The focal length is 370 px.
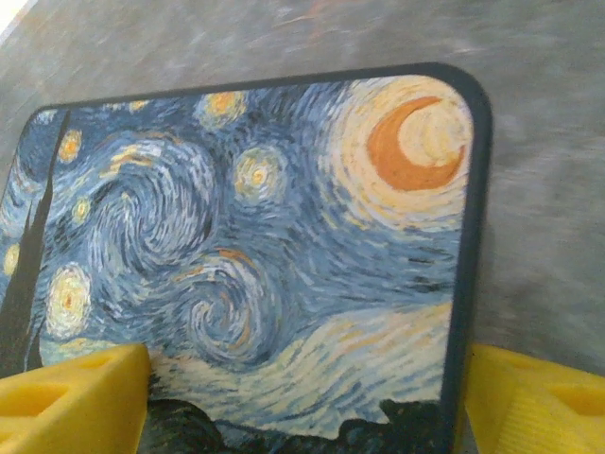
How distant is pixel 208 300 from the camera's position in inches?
3.57

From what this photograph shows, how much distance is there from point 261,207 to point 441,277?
1.73 inches

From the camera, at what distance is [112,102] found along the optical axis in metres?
0.123

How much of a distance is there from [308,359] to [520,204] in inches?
3.84

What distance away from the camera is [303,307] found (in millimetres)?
81

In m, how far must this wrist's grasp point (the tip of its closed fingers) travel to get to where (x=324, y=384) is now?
0.019

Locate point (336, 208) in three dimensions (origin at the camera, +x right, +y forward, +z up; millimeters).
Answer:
(7, 82, 3)

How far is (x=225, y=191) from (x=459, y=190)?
0.056m

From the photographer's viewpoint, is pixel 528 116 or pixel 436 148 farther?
pixel 528 116

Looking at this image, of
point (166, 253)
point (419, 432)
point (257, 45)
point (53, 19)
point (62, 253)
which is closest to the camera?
point (419, 432)

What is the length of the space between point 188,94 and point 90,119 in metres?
0.046

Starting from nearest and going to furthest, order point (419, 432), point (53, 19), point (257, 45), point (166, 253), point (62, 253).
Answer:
1. point (419, 432)
2. point (166, 253)
3. point (62, 253)
4. point (257, 45)
5. point (53, 19)

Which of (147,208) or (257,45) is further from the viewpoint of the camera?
(257,45)

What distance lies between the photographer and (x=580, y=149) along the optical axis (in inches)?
4.88

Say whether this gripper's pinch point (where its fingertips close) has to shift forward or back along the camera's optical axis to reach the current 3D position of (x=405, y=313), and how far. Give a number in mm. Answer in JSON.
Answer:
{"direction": "back", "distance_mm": 21}

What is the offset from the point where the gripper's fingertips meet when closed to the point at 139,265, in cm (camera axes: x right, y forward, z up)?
(-4.7, 1.0, 2.4)

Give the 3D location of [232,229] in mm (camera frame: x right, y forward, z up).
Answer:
(-18, 92, -1)

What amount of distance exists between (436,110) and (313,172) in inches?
1.17

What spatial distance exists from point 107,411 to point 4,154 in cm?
34.8

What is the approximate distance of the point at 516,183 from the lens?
13.1 cm

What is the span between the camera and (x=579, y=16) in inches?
5.24

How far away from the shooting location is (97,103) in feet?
0.416

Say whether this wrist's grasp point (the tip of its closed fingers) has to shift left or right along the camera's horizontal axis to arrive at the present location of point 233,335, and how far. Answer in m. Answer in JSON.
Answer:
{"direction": "left", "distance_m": 0.017}

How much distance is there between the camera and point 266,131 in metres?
0.093

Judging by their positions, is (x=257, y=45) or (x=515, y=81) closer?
(x=515, y=81)

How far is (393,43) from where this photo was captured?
0.543 feet

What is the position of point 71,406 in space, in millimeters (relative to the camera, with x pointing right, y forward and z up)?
(-41, 64, -32)
